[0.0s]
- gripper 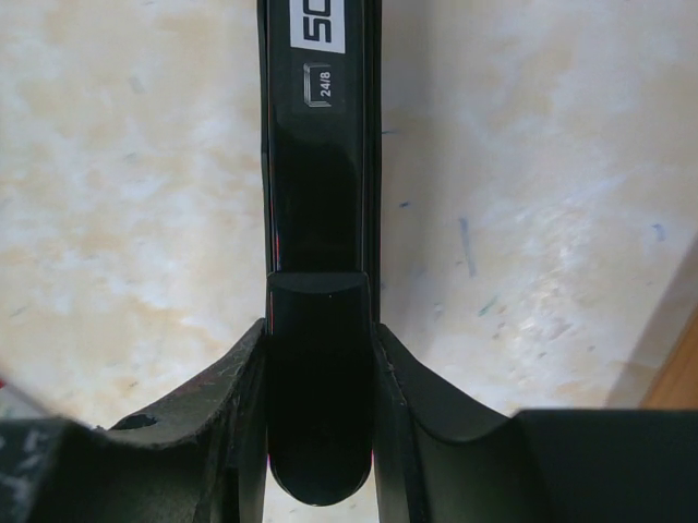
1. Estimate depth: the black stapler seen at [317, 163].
about 0.117 m
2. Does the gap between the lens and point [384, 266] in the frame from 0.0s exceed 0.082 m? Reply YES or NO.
YES
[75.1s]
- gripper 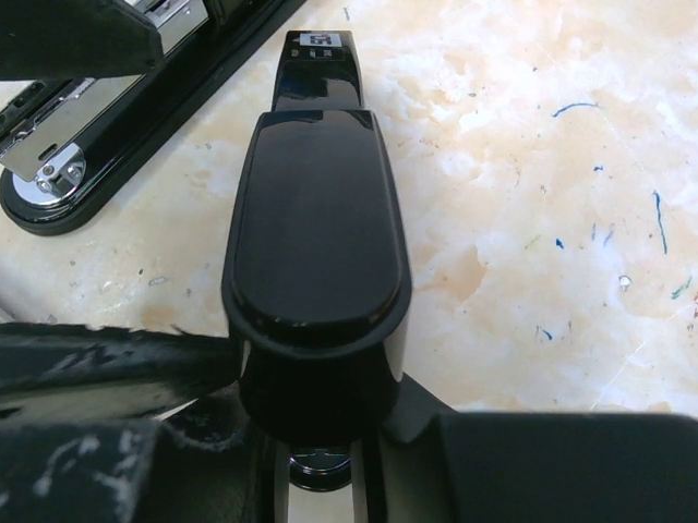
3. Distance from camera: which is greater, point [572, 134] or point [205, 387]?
point [572, 134]
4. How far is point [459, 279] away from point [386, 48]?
about 0.104 m
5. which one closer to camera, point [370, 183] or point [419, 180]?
point [370, 183]
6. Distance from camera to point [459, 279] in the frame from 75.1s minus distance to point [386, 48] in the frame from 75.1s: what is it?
about -0.029 m
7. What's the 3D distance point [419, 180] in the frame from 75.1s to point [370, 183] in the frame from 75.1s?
about 0.110 m
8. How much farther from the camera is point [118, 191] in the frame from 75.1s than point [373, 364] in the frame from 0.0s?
0.064 m
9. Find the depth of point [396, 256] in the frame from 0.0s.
about 0.193 m
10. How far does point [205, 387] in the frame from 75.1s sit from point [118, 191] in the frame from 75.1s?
about 0.137 m
